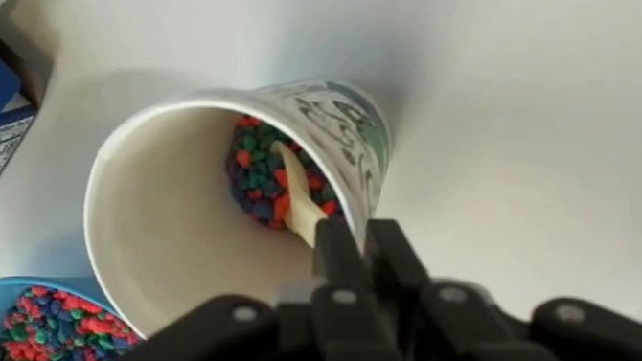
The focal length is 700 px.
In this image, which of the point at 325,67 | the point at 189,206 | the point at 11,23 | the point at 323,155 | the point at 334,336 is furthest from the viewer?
the point at 11,23

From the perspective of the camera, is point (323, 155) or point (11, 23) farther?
point (11, 23)

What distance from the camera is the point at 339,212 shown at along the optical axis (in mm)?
288

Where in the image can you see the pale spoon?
[304,208]

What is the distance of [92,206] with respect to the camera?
0.685 feet

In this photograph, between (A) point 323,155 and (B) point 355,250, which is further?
(A) point 323,155

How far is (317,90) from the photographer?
0.853 ft

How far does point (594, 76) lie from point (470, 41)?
4.7cm

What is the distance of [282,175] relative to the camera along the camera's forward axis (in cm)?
28.1

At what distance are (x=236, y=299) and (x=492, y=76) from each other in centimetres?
19.9

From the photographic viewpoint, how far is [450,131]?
0.303m

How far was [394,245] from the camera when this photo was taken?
15.5 centimetres

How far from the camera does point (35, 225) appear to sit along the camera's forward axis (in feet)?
1.227

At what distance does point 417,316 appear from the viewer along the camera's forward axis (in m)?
0.130

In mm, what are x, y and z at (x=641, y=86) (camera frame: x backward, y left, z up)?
(-281, -117, 35)

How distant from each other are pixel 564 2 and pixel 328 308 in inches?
7.83

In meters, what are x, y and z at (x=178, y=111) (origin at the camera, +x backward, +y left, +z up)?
(-0.204, 0.042, 0.020)
